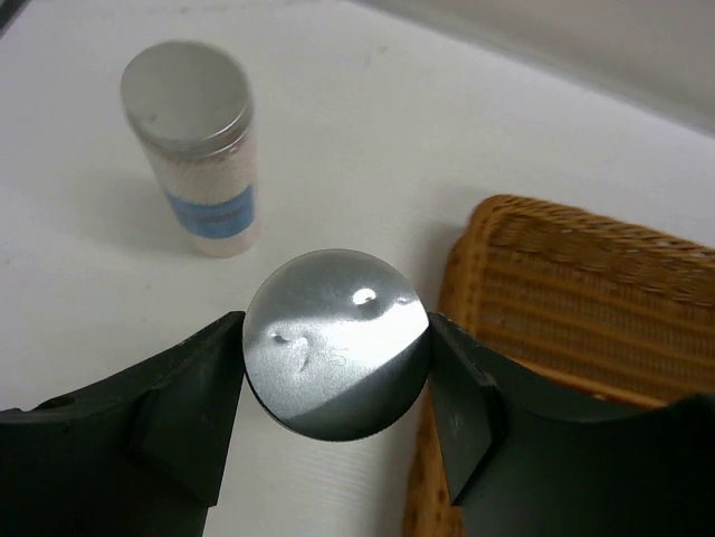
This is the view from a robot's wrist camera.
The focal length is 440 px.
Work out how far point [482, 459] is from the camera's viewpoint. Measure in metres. 0.084 m, roughly.
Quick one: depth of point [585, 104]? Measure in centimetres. I'd estimate 44.1 cm.
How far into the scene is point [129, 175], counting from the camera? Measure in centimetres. Somewhere near 33.9 cm.
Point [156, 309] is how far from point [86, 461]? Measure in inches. Straight line: 10.6 in.
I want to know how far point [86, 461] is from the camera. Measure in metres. I'd say 0.061 m.
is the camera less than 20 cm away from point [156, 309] nope
